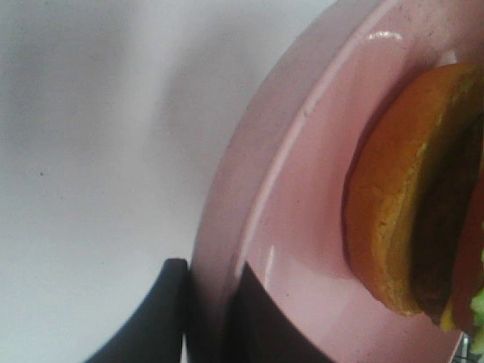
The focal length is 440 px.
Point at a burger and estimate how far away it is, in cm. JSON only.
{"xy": [401, 211], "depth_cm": 14.7}
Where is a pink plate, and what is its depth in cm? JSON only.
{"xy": [309, 184], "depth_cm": 15.1}
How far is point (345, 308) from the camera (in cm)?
18.1
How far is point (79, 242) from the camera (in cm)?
19.1
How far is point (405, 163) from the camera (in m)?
0.15
